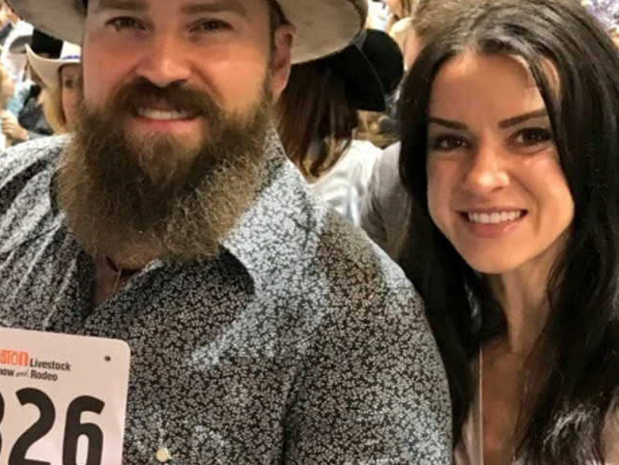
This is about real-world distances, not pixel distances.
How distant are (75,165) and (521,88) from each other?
66cm

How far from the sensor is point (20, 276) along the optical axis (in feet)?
5.07

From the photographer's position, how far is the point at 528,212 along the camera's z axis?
56.1 inches

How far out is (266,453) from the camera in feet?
4.48

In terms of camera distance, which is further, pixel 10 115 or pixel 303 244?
pixel 10 115

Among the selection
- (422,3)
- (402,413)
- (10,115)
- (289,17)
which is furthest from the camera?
(10,115)

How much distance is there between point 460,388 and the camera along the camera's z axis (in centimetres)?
152

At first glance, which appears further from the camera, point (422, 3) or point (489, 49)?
point (422, 3)

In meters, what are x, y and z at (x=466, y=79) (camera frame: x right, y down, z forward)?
(0.22, -0.21, 1.41)

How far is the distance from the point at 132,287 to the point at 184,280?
7cm

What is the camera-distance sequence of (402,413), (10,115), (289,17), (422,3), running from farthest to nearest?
(10,115), (422,3), (289,17), (402,413)

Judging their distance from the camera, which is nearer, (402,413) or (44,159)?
(402,413)

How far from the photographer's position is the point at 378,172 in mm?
2822

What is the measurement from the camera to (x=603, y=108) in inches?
55.5

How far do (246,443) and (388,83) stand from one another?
1745mm

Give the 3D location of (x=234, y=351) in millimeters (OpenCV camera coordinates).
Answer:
(-101, 158, 1357)

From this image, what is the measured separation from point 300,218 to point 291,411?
0.94ft

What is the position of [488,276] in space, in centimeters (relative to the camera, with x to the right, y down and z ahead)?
(28, 7, 159)

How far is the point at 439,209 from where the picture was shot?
1484 mm

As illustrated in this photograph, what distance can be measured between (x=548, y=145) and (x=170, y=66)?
0.53 meters

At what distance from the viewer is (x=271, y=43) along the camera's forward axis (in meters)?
1.55

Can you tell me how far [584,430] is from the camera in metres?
1.38

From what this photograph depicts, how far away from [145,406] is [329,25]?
66 cm
